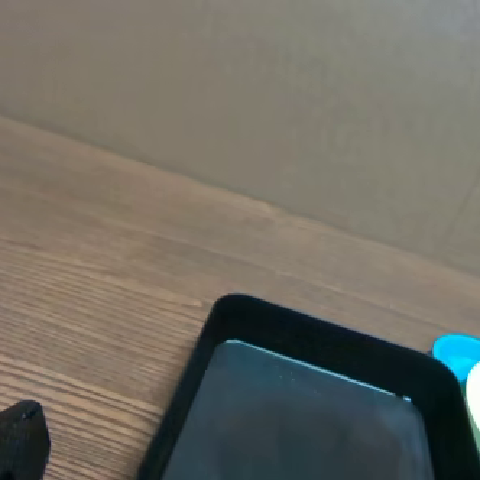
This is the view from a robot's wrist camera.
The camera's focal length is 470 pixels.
The black tray at (250, 320) sits 26 cm from the gripper's fingertips.
